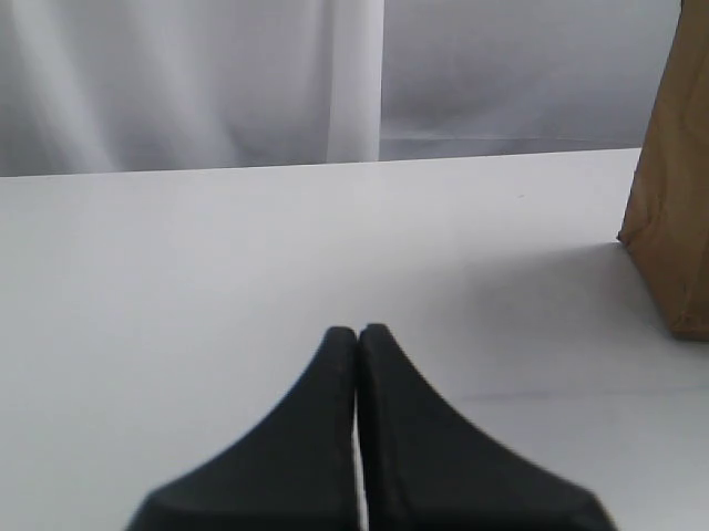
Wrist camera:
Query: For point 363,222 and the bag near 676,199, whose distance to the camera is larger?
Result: point 363,222
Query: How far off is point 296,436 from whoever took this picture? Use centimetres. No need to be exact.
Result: 7 cm
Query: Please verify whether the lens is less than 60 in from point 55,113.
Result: yes
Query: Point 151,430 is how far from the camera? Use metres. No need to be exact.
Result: 0.34 m
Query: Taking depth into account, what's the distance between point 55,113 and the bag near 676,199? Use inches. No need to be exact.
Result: 26 in
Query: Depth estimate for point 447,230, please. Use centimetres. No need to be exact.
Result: 51 cm
